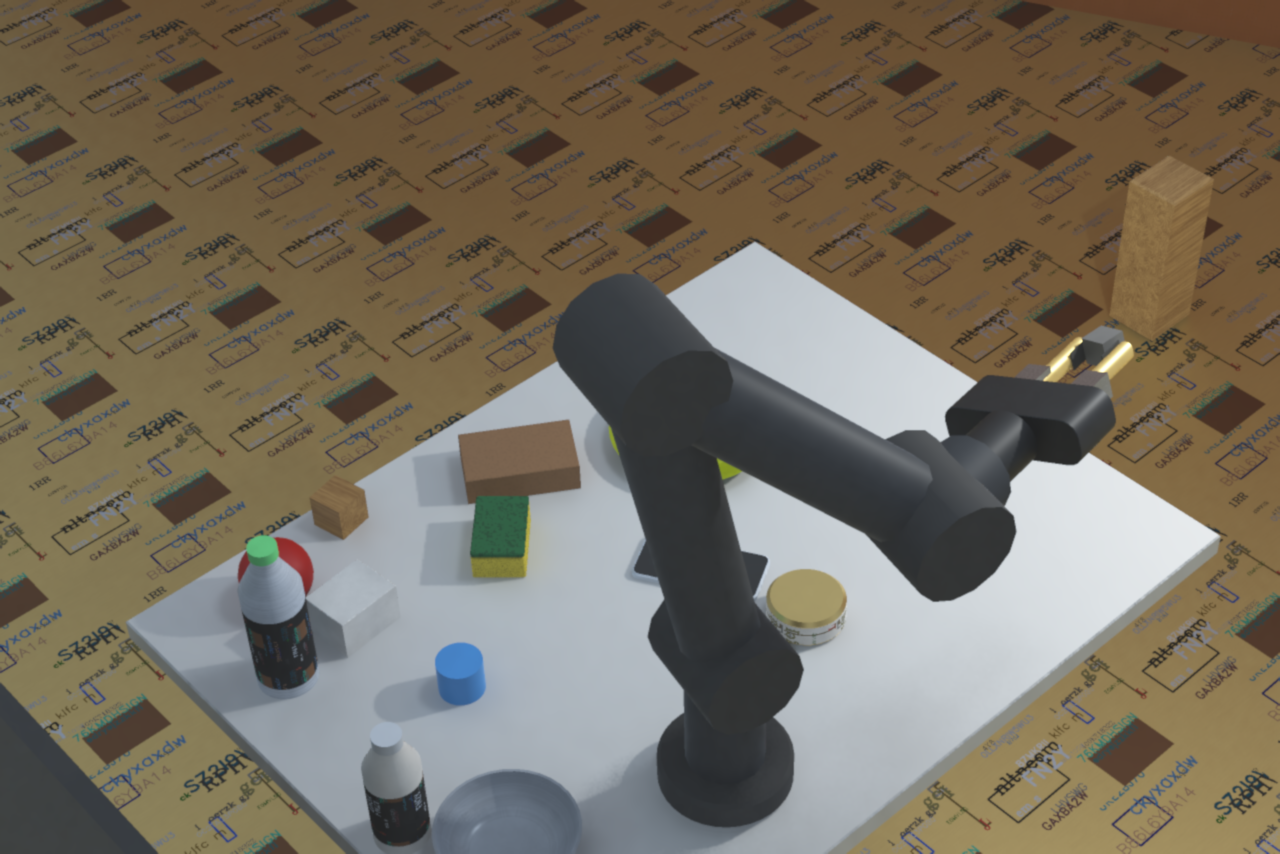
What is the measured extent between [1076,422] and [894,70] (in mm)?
2664

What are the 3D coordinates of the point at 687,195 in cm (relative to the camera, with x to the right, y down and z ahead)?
(9.0, -44.1, 422.7)

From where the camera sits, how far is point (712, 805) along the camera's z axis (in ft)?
7.01

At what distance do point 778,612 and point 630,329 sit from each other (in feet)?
2.14

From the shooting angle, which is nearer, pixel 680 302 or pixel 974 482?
pixel 974 482

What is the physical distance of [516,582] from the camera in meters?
2.41

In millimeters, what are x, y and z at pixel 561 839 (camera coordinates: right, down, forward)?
(-76, 398, 2141)

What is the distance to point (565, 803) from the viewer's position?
215.2 centimetres

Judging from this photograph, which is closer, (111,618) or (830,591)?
(830,591)

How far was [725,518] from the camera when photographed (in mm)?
1910

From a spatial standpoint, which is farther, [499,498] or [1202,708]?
[1202,708]

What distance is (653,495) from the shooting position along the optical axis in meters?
1.85

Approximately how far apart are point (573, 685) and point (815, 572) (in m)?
0.29

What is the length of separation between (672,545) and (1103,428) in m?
0.41

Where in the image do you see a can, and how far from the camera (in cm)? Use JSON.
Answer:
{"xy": [807, 606], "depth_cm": 232.2}

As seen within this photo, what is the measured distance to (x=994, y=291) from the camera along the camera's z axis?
3.99 metres

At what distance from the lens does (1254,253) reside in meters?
4.05

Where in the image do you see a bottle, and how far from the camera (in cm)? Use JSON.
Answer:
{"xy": [395, 792], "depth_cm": 207.9}

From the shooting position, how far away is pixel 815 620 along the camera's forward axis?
2307 mm
